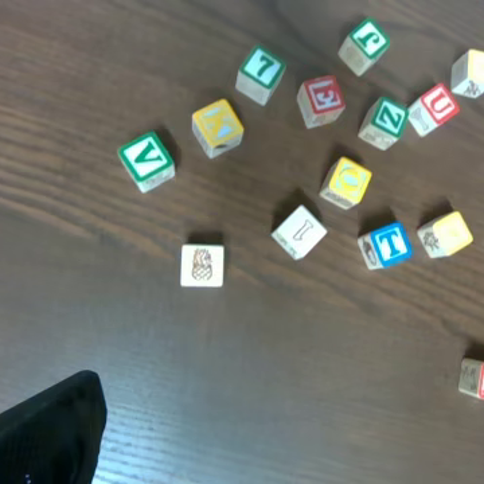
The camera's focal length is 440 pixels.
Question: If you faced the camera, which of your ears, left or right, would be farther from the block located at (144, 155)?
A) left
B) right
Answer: A)

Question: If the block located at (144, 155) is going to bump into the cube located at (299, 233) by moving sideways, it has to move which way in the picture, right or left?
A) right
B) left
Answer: A)

